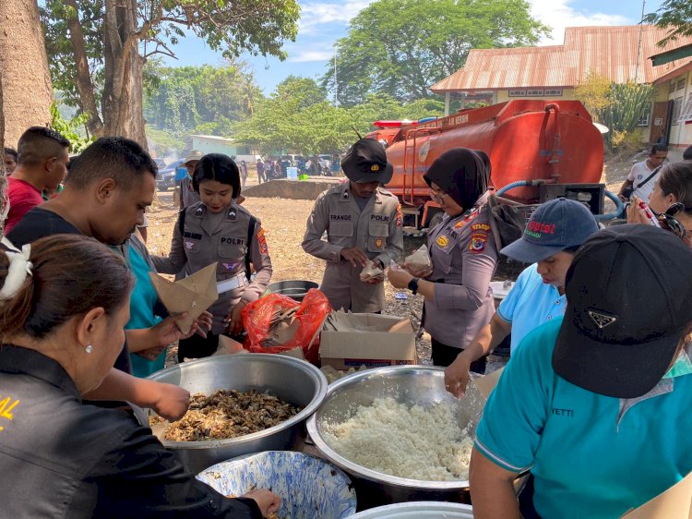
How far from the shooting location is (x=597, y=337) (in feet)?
3.17

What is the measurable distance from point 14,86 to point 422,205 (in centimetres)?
657

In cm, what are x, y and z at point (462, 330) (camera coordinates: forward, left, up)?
(276, -68, -41)

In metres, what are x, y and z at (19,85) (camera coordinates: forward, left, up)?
(5.87, 4.05, 2.16)

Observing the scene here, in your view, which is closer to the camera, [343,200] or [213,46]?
[343,200]

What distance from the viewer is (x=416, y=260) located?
280 cm

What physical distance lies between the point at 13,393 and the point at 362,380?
158cm

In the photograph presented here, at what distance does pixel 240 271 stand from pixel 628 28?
35.7m

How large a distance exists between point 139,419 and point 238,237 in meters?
1.73

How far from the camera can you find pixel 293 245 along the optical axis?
10383 millimetres

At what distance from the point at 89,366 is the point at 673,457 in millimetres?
1367

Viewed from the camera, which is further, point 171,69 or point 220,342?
point 171,69

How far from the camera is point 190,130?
7762cm

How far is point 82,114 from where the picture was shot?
31.9 feet

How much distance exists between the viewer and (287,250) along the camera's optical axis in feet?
32.3

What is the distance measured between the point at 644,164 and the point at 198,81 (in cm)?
7269

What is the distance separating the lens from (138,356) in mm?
2363

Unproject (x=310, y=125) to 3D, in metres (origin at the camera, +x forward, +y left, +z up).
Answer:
(34.66, 2.60, 9.83)

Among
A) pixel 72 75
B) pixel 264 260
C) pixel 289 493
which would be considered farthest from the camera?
pixel 72 75

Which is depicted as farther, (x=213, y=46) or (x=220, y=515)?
(x=213, y=46)

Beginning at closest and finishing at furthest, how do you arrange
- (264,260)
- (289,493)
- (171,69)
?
(289,493), (264,260), (171,69)

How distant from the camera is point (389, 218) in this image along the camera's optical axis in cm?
387

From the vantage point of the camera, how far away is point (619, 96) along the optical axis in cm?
2202
